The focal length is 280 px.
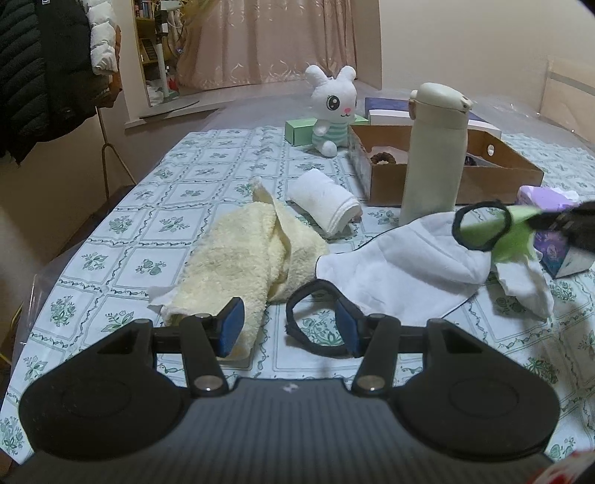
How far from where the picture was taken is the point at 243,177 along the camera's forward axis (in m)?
0.475

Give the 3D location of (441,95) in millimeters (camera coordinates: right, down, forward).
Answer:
(148, -136, 215)

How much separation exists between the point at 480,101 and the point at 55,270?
5.827 ft

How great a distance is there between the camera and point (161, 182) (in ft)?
1.575

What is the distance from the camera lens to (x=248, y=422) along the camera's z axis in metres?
0.046

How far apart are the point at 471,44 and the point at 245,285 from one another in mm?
1725

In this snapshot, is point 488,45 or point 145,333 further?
point 488,45

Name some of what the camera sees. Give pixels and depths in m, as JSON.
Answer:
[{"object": "cardboard tray", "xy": [501, 178], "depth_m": 0.330}, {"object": "tall cream flask", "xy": [435, 152], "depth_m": 0.248}, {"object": "white cloth bag", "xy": [402, 260], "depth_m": 0.269}, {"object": "rolled white towel", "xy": [323, 203], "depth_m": 0.327}, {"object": "cream fluffy towel", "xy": [242, 260], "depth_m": 0.223}, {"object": "white bunny plush", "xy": [334, 108], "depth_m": 0.486}]

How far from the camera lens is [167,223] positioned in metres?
0.374

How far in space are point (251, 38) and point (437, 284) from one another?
84.19 inches

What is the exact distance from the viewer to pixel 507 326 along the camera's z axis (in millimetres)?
197

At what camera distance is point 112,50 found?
0.657 meters

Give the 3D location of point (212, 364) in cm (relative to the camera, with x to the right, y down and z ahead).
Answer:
(-2.1, 3.4, 6.6)

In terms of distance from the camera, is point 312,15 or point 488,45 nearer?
point 488,45

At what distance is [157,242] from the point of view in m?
0.340

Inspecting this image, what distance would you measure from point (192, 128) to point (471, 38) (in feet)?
5.515

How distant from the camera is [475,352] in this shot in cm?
6.4

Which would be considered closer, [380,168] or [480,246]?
[480,246]
